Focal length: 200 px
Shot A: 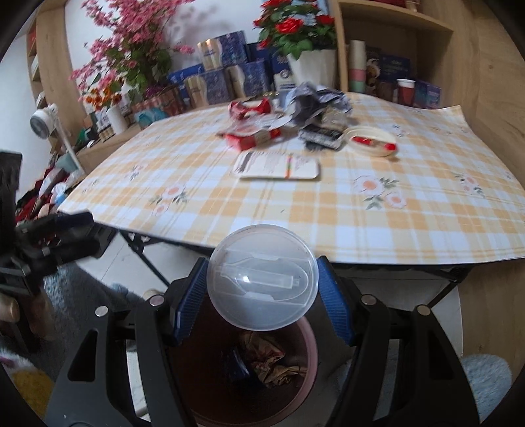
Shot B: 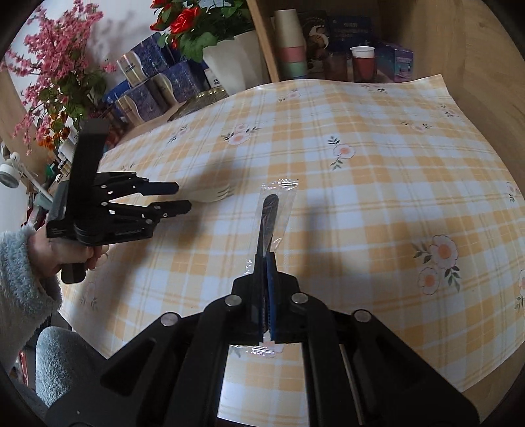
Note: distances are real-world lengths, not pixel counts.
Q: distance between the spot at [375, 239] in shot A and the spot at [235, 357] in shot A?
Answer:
40 cm.
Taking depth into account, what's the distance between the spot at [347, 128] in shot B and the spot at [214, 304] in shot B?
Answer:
30 cm.
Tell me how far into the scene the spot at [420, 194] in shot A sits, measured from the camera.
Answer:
19 cm.
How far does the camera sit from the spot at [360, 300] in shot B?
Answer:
14 cm.
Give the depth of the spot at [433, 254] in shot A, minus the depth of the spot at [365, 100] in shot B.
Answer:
-18 cm.
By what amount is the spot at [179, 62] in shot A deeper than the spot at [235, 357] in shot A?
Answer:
50 cm.
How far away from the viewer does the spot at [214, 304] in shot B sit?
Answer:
8 cm.
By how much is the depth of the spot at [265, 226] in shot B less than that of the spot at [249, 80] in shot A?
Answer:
61 cm.
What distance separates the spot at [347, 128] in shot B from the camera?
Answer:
28 cm.
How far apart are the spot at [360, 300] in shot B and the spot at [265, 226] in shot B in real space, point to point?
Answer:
10 cm.
